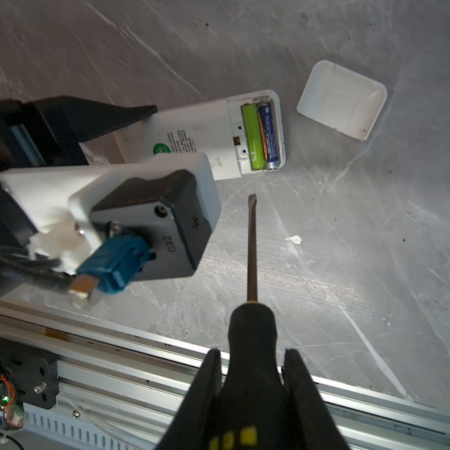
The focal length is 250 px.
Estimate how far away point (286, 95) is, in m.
0.195
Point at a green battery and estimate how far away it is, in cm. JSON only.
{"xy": [254, 139], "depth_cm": 18.3}
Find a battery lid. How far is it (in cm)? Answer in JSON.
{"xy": [342, 100], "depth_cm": 18.5}
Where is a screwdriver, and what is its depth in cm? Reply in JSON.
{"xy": [249, 417], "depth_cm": 6.5}
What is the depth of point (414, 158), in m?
0.188
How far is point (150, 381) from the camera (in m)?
0.285
